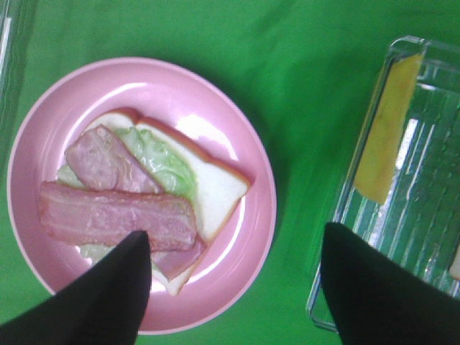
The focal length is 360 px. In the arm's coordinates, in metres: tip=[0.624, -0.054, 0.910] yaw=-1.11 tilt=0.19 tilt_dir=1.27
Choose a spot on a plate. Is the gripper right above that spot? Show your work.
Plate: pixel (162, 90)
Going straight down, the gripper lands at: (253, 154)
Error right in the image ≈ -0.073 m
Error up in the image ≈ 0.045 m
Image right, in the arm's axes = (cos(yaw), sin(yaw)) = (cos(-1.11), sin(-1.11)) = (0.445, -0.896)
Image up, in the arm's axes = (-sin(yaw), cos(yaw)) = (0.896, 0.445)
Move = error right × image right + error up × image up = -0.073 × (0.445, -0.896) + 0.045 × (0.896, 0.445) = (0.008, 0.085) m
New position = tip + move = (0.624, -0.054) + (0.008, 0.085) = (0.632, 0.031) m
Length of the move = √(0.008² + 0.085²) = 0.085 m
Lined up (within 0.02 m)? 0.085 ≥ 0.02, so no
